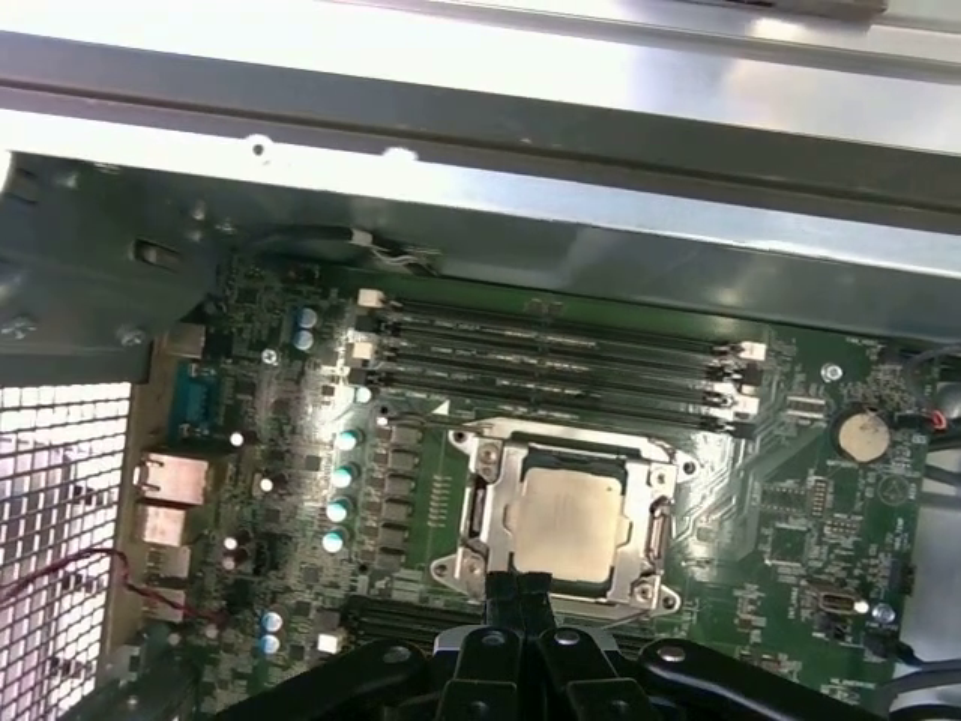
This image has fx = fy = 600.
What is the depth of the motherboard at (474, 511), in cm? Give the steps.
True span ≈ 30.2 cm
Opposite edges: (148, 479), (910, 556)
Span in pixels = √((910 − 148)² + (556 − 479)²) = 766 px
Depth = focal length × true span ÷ span in pixels = 600 × 30.2 ÷ 766 = 23.7 cm
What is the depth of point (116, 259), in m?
0.150
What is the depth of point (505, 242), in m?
0.184
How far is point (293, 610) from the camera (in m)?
0.246
